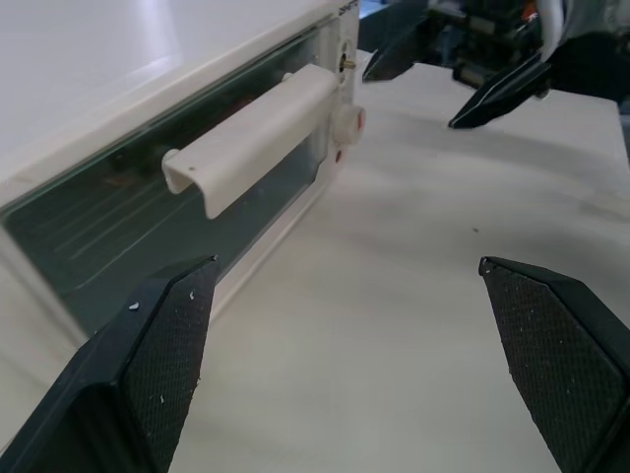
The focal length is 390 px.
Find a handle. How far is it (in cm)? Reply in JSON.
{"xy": [228, 160], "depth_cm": 19.0}
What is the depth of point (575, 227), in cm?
38.3
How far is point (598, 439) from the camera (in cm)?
6.2
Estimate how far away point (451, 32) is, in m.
0.277
